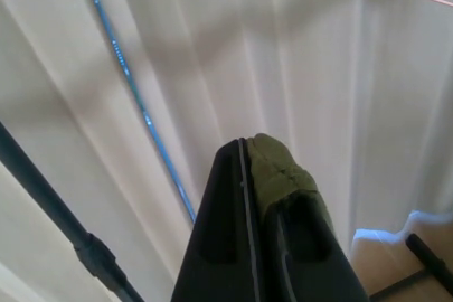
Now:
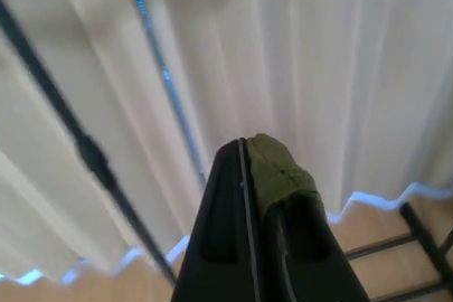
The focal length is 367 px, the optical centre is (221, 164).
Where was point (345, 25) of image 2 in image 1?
[339, 69]
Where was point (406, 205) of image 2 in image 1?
[413, 236]
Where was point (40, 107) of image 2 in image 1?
[21, 194]
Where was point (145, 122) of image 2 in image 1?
[139, 193]
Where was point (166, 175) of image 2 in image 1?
[164, 244]
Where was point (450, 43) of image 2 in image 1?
[441, 74]
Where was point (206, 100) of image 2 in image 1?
[203, 161]
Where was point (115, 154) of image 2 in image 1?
[108, 232]
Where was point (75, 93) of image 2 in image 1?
[60, 174]
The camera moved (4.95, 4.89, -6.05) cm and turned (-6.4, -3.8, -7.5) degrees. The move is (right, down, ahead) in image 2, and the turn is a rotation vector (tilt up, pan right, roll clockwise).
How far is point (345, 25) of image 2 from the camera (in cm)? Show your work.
Same point in image 1: (339, 69)
Lens distortion: small
With the camera's turn undone = (339, 69) rotated by (6.4, 3.8, 7.5) degrees = (386, 40)
Shift in x = 386 - 345 = 41 px
Pixels from centre = 386 - 221 = 165 px
Depth = (focal length * move right - pixels from centre * move ahead) / shift = (367 * 4.95 - 165 * (-6.05)) / 41 = (1816.65 - (-998.25)) / 41 = 2814.9 / 41 = 68.7 cm
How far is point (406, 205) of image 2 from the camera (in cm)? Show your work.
Same point in image 1: (413, 236)
Lens distortion: small
With the camera's turn undone = (413, 236) rotated by (6.4, 3.8, 7.5) degrees = (432, 222)
Shift in x = 432 - 406 = 26 px
Pixels from centre = 432 - 221 = 211 px
Depth = (focal length * move right - pixels from centre * move ahead) / shift = (367 * 4.95 - 211 * (-6.05)) / 26 = (1816.65 - (-1276.55)) / 26 = 3093.2 / 26 = 119.0 cm
